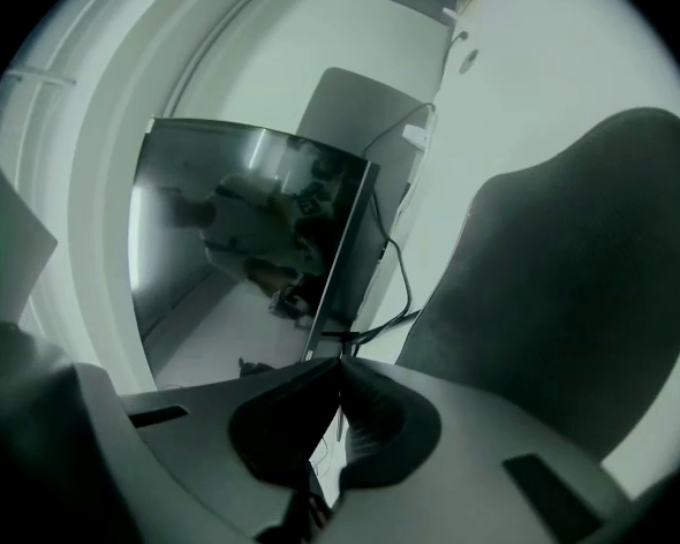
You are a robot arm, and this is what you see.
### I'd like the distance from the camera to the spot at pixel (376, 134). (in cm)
28.7 cm

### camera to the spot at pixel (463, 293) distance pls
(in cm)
14.6 cm

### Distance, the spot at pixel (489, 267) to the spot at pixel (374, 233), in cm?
24.6 cm

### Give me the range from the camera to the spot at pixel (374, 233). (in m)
0.351 m

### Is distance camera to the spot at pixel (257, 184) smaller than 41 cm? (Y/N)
Y

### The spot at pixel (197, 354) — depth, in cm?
25.3 cm

